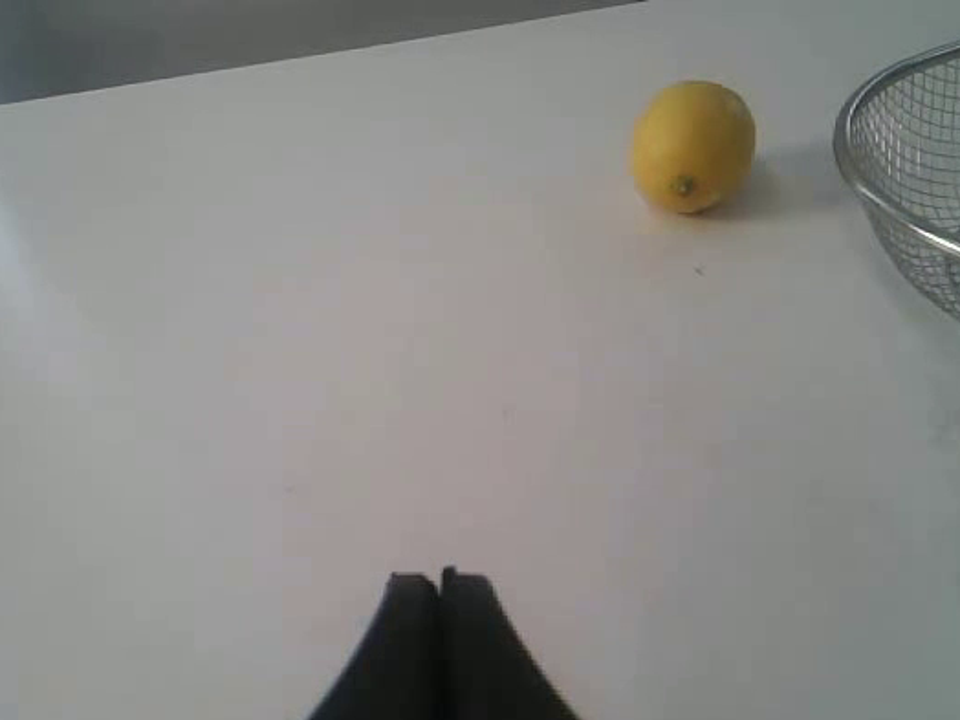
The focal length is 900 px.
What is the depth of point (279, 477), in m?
0.34
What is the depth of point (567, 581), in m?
0.28
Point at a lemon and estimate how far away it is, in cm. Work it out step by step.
Location: (695, 132)
Edges: (687, 213), (698, 82)
Span in the image = √((698 − 687)² + (213 − 82)²) = 131 px
Real span ≈ 5.9 cm
Depth = focal length × real span / span in the image = 900 × 5.9 / 131 = 40.5 cm
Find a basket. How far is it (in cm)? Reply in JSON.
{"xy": [924, 141], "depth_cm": 39.5}
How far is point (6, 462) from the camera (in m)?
0.36
